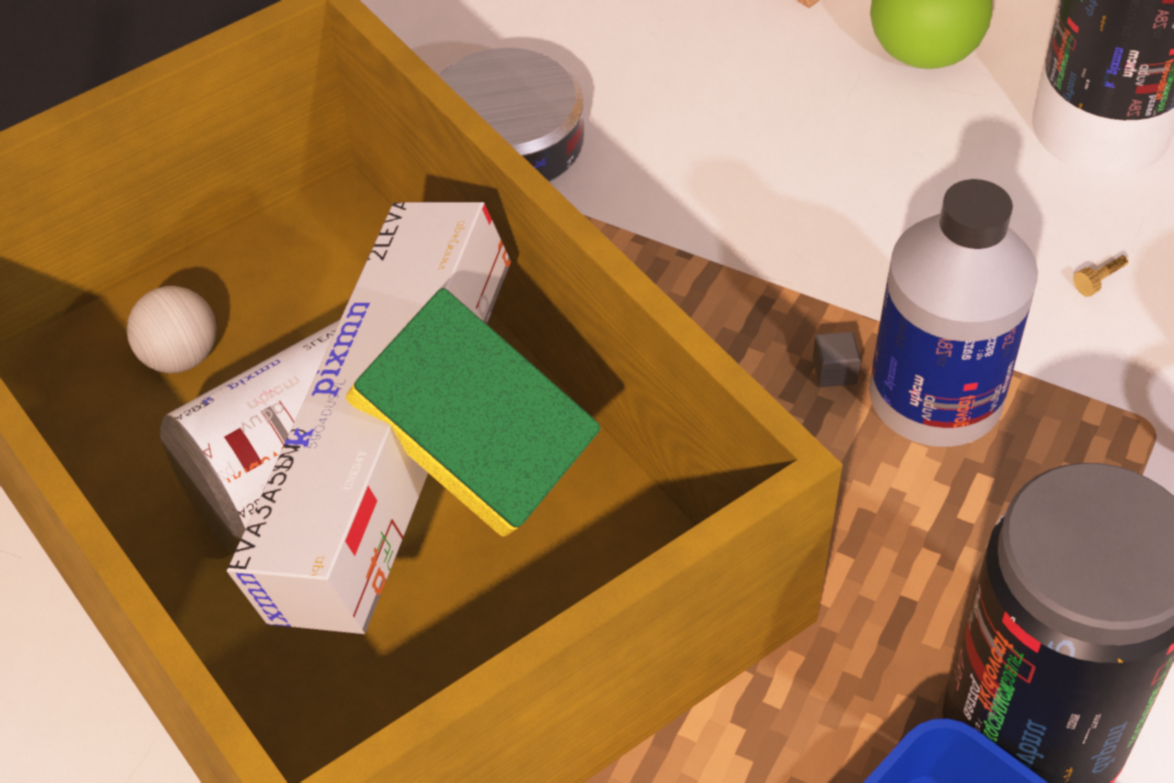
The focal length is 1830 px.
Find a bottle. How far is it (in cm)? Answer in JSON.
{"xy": [953, 319], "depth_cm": 80.9}
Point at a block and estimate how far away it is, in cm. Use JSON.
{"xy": [836, 359], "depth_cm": 89.0}
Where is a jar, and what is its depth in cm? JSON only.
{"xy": [1070, 623], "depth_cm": 65.7}
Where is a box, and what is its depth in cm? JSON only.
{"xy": [349, 454], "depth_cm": 73.4}
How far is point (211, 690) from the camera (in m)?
0.670
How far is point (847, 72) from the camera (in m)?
1.046
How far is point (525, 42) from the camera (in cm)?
106.6
